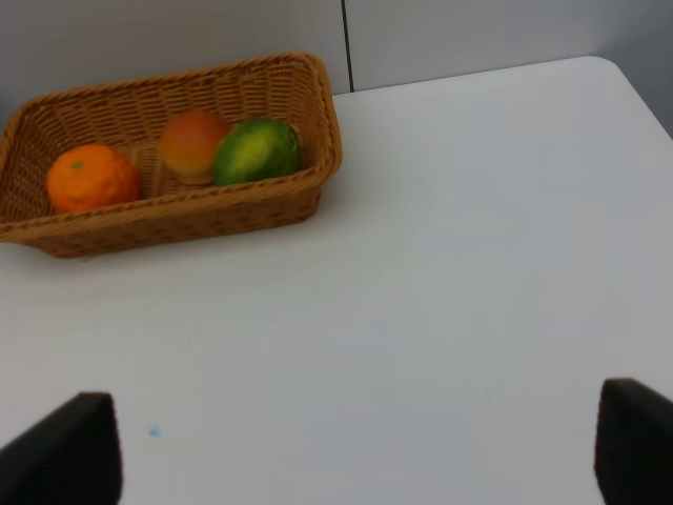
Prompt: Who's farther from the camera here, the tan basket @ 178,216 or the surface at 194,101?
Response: the surface at 194,101

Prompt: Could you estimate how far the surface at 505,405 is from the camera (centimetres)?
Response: 40.5 cm

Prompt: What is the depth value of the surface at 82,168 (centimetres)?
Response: 50.8 cm

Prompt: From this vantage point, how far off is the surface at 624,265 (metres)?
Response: 0.470 m

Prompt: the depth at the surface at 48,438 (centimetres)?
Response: 9.7 cm

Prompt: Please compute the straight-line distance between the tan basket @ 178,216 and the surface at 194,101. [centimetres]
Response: 17.8 cm

